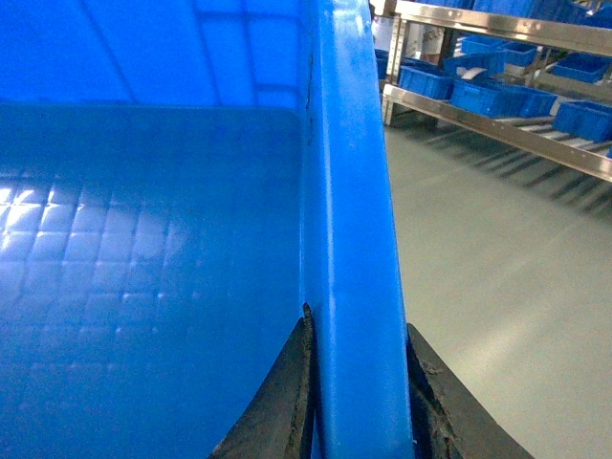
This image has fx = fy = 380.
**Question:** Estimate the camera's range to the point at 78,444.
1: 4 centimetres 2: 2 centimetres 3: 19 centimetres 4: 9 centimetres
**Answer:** 3

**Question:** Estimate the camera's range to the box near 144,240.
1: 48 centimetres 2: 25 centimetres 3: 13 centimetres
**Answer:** 2

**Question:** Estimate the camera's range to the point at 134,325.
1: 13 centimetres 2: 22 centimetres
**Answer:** 2

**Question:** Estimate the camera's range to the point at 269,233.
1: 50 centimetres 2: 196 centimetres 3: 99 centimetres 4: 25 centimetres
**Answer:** 4

